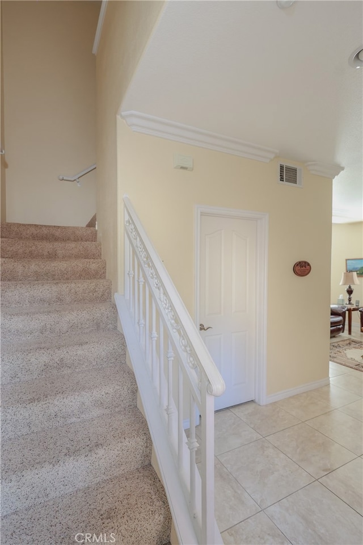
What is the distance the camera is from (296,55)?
1.46 meters

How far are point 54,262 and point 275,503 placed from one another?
2539mm

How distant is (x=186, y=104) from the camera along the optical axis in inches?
75.3

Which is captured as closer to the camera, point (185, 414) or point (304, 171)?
point (185, 414)

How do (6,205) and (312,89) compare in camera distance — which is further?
(6,205)

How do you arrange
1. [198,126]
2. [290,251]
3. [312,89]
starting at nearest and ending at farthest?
[312,89]
[198,126]
[290,251]

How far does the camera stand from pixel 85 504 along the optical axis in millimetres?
1169

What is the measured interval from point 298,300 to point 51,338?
2660 millimetres

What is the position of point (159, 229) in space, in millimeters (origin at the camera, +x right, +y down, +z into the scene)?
(-198, -378, 2268)

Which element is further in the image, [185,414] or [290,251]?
[290,251]

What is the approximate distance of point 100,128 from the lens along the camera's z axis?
9.44ft

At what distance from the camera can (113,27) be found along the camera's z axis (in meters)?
2.25

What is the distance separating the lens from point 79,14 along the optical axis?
3738mm

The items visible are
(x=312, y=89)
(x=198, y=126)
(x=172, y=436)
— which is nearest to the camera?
(x=172, y=436)

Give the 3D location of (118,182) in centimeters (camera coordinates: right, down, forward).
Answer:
(-52, -74, 211)

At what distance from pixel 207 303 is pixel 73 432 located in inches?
62.2

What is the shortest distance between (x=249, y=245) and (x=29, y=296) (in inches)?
85.9

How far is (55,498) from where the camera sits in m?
1.21

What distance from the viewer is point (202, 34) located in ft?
4.32

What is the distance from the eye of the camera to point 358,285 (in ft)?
22.0

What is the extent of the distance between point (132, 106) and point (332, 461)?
10.5 ft

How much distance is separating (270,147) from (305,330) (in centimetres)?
216

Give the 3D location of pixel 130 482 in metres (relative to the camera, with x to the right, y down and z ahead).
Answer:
(-0.25, 1.05, 1.29)
